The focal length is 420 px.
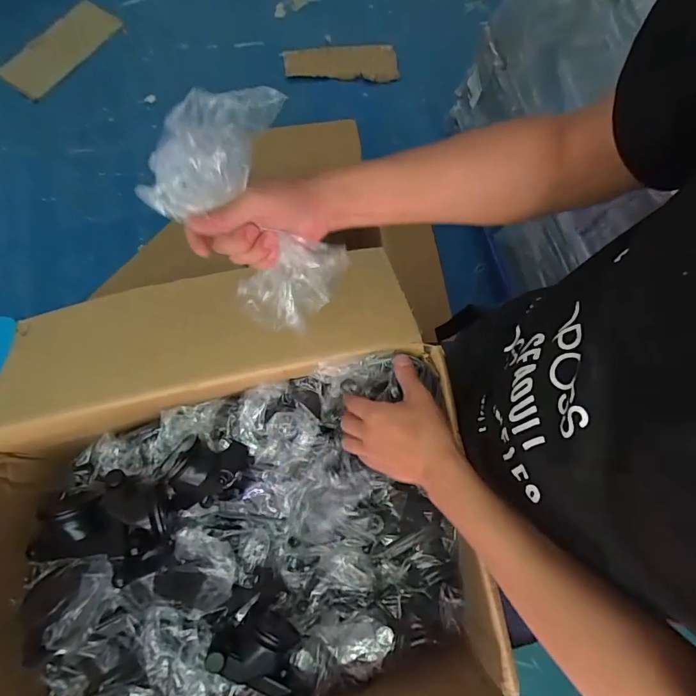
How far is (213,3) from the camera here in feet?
4.519

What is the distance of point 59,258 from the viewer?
4.130 ft

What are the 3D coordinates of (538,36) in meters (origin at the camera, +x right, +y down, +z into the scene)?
(0.402, -0.656, 0.887)

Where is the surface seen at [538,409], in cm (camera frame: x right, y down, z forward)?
(13.7, 4.4, 30.4)

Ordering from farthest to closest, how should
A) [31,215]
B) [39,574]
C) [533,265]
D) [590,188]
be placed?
[31,215]
[533,265]
[39,574]
[590,188]

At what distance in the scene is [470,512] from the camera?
34.6 centimetres

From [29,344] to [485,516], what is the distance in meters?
0.496

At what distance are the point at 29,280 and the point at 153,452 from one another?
102.2 centimetres

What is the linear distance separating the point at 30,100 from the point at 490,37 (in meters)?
1.323

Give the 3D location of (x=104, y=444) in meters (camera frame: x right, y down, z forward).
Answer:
(-0.283, 0.113, 0.490)

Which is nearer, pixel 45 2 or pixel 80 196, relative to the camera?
pixel 80 196

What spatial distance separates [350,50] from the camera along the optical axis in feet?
4.784

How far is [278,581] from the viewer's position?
0.520 meters

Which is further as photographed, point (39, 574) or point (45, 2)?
point (45, 2)

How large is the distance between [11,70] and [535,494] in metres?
1.775

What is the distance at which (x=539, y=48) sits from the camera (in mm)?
867

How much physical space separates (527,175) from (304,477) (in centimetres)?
36.4

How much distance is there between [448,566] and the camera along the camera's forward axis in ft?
1.626

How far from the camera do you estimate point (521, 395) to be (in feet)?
1.059

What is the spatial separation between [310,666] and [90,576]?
9.87 inches

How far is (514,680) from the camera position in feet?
1.168

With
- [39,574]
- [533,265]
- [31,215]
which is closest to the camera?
[39,574]
